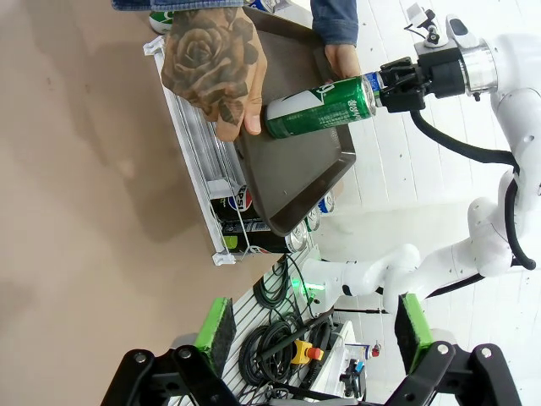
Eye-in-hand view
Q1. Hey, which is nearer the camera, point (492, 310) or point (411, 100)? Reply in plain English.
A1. Looks like point (411, 100).

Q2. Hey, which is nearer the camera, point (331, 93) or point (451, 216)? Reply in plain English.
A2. Looks like point (331, 93).

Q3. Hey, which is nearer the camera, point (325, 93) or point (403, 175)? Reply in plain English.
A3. Looks like point (325, 93).

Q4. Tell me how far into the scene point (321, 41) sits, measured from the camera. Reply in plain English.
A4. Estimated at 57.6 cm.

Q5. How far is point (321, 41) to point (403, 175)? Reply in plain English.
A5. About 145.9 cm.

